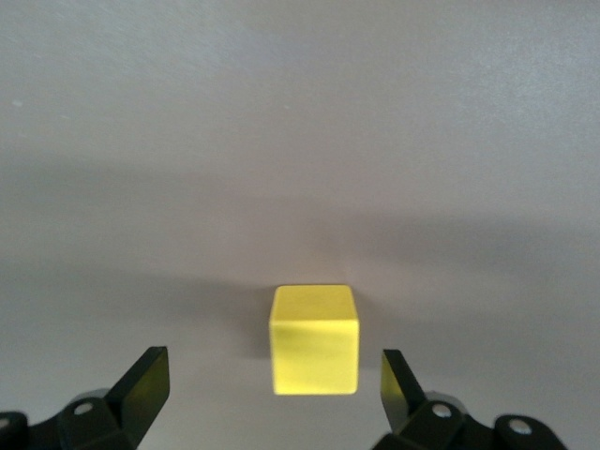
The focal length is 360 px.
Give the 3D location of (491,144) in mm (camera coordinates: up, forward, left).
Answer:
(51, 226, -119)

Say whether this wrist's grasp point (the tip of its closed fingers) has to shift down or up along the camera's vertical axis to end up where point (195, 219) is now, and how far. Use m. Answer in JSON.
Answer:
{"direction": "up", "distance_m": 0.064}

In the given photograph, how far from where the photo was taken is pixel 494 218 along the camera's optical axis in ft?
0.78

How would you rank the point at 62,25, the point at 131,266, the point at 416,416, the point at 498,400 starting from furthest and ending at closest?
the point at 498,400
the point at 131,266
the point at 62,25
the point at 416,416

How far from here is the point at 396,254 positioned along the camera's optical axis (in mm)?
246

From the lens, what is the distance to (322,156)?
9.03 inches

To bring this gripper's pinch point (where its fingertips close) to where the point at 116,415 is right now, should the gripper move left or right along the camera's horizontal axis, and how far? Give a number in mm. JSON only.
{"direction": "left", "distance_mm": 47}

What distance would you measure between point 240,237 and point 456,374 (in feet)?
0.62

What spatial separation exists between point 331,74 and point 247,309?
0.546 ft

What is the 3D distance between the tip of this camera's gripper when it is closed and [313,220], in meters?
0.10

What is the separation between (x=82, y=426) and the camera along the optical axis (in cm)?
9.8

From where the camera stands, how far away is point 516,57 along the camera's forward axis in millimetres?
212

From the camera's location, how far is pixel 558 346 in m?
0.26

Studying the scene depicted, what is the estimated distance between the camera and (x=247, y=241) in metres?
0.24

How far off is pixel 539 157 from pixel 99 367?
1.129 ft

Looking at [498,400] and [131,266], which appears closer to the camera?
[131,266]

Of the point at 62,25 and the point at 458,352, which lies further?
the point at 458,352

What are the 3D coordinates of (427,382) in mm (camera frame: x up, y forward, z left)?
(-118, 273, -94)

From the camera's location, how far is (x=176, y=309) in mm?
260

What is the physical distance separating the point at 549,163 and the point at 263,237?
0.622 feet

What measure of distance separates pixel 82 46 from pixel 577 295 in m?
0.36

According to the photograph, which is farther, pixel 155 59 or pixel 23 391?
pixel 23 391

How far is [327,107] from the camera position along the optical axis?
0.22m

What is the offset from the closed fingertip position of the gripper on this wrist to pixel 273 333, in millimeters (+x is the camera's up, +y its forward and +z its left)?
(-2, 46, 6)

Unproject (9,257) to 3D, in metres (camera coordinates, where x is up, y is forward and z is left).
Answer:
(-0.022, 0.251, 0.205)

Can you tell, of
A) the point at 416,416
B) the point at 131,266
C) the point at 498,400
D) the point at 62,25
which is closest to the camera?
the point at 416,416

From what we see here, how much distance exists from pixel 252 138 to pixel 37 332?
8.54 inches
